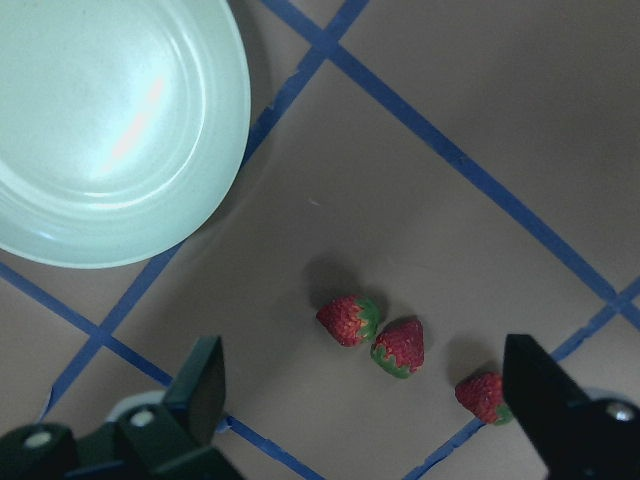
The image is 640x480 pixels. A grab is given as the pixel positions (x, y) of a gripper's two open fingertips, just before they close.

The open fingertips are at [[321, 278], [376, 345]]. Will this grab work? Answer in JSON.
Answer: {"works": false, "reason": "blocked"}

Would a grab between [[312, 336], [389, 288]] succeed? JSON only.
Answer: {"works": true}

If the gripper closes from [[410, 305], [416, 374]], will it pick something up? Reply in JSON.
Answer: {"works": true}

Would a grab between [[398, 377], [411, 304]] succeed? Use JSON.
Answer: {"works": true}

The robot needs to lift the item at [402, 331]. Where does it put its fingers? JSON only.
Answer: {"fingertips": [[378, 388], [424, 288]]}

